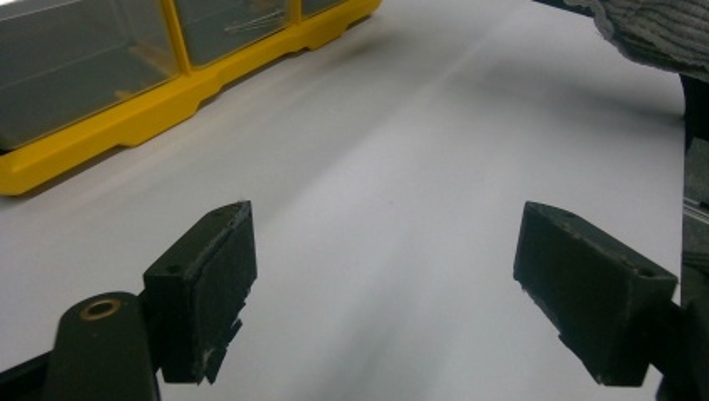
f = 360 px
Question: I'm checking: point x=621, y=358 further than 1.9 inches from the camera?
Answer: yes

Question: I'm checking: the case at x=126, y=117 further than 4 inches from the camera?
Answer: yes

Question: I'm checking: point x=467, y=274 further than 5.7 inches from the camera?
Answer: yes

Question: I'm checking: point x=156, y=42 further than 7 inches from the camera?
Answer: yes

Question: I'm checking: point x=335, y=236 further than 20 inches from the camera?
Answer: no

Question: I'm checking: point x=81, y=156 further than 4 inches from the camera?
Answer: yes

